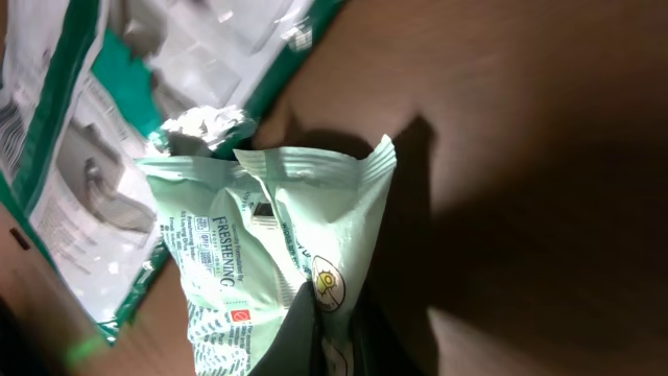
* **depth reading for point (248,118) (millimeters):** 103
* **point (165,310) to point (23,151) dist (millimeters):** 119
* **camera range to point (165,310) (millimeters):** 157
